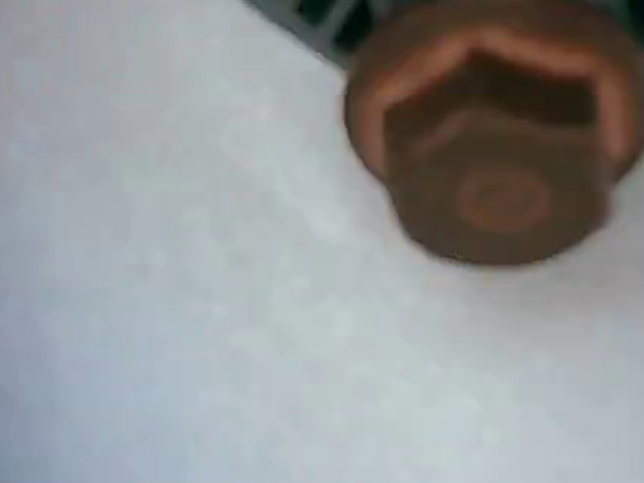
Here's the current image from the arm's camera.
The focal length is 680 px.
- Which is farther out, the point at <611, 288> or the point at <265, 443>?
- The point at <265, 443>.
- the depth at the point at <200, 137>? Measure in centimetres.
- About 12.1 cm.
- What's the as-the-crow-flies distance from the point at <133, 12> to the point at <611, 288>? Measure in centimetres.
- About 10.5 cm.
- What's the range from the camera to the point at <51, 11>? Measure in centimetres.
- About 10.9 cm.
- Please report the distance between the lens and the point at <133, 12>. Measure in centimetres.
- About 10.9 cm.
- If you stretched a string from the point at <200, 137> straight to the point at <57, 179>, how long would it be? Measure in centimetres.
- About 2.8 cm.
